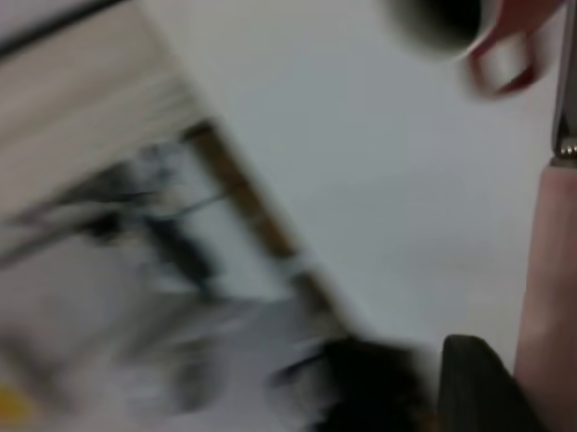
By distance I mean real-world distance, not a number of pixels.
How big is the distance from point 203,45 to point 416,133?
1.087 ft

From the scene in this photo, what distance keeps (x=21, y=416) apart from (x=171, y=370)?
0.767m

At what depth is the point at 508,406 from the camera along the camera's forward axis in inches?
3.69

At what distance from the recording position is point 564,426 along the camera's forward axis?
11.3cm

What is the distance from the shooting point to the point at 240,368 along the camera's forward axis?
2889 mm

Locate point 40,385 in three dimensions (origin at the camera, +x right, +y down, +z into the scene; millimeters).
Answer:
(-1237, 846, 2820)

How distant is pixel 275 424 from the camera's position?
9.686ft

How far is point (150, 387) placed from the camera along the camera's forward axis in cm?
280.0

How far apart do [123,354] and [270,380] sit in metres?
0.790

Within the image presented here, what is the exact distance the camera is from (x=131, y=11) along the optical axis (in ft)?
2.484

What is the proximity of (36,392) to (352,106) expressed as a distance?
279.6 centimetres

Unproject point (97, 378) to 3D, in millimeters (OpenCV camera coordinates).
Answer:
(-990, 848, 2938)

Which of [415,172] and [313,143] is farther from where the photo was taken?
[313,143]

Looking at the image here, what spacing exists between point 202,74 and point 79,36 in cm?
16.2

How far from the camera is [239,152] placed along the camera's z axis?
2.622ft

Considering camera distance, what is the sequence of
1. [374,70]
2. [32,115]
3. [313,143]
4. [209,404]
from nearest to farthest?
[374,70], [313,143], [32,115], [209,404]

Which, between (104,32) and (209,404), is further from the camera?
(209,404)

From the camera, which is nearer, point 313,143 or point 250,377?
point 313,143

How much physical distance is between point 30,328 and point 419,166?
2.771 metres

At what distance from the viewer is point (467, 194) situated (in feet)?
1.606

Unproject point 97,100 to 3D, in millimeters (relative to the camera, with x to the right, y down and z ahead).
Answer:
(-256, -155, 762)

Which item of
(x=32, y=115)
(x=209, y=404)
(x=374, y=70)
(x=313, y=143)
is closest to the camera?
(x=374, y=70)

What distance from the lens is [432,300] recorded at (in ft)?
2.064
